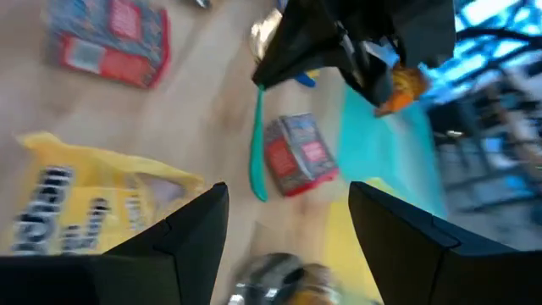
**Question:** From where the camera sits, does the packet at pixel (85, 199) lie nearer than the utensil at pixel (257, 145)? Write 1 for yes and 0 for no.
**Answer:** 1

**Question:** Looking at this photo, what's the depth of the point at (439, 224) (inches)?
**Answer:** Approx. 2.8 inches.

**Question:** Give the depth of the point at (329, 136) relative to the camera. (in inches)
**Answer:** Approx. 16.4 inches.

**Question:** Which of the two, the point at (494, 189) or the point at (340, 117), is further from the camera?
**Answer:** The point at (494, 189).

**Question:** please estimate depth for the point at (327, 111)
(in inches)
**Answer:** Approx. 17.4 inches.

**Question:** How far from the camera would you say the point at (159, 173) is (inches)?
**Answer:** Approx. 7.7 inches.

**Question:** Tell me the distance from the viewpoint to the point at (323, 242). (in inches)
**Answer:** Approx. 12.5 inches.

